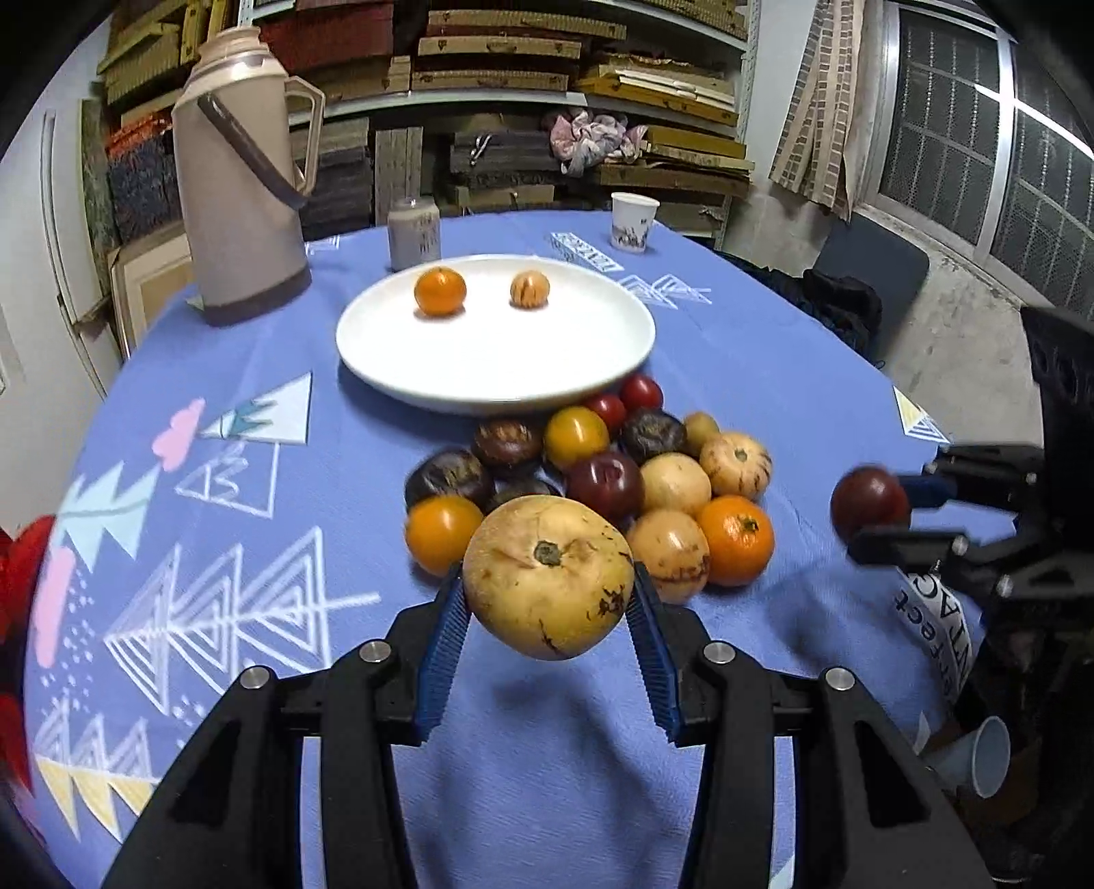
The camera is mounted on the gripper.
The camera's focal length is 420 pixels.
**Not the pixel distance, the real one: how far is the grey can at pixel (413,233) from the small striped fruit at pixel (529,290)? Tell me briefly.**
It comes to 19 centimeters.

**Not the pixel distance, the real one: how far is the plum at pixel (869,503) from the paper cup at pixel (633,220)? Tell me briefly.**
It comes to 55 centimeters.

**Not the pixel distance, the real one: how far is the white plate at pixel (495,362) from the large yellow fruit at pixel (548,579)? Tell me briefly.**
It comes to 25 centimeters.

**will need to grip the large yellow fruit at pixel (548,579), how wide is it
Tell me briefly.**
Best guess: 4 centimeters.

**How far into the scene is the small striped fruit at pixel (529,290), counting from the camera? Tell me briefly.**
Maybe 37 centimeters.

